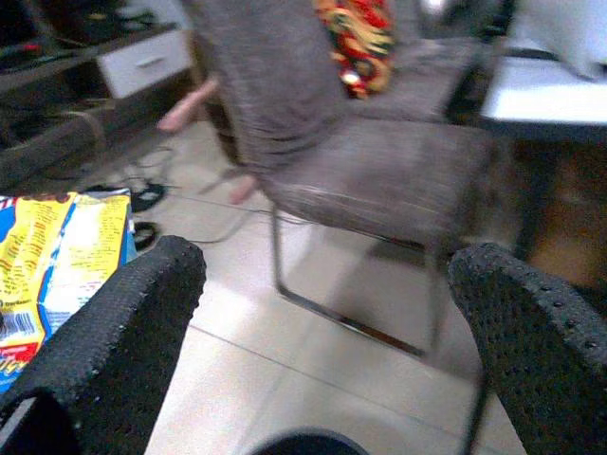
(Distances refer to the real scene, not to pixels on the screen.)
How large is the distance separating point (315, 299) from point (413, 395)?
1.165ft

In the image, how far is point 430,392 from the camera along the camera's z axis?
82.6cm

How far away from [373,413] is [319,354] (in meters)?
0.185

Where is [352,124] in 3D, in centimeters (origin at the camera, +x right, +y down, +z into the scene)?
(12.0, -26.2, 98.9)

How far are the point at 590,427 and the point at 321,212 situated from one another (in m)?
0.731

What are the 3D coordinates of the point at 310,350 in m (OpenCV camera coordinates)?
(0.011, 0.308, 0.950)

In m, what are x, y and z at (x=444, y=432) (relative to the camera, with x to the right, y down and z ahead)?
(0.277, 0.415, 0.768)

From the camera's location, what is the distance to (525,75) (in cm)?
36.3

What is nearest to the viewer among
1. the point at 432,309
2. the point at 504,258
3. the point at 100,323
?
the point at 100,323

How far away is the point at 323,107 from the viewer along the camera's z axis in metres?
0.956

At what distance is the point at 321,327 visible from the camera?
99.4 cm

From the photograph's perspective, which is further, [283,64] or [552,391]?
[283,64]

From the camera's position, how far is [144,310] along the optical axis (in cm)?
6.9

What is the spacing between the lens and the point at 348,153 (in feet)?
2.899

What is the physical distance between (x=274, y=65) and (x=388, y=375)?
739mm

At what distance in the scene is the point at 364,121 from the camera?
990 millimetres

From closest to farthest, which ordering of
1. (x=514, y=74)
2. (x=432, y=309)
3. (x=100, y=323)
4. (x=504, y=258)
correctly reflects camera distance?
1. (x=100, y=323)
2. (x=504, y=258)
3. (x=514, y=74)
4. (x=432, y=309)

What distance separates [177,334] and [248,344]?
0.960m

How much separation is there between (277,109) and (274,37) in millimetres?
156

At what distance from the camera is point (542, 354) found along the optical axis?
6.9 centimetres

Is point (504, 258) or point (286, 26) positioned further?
point (286, 26)

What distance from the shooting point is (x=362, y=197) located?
74.0cm

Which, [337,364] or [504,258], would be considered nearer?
[504,258]
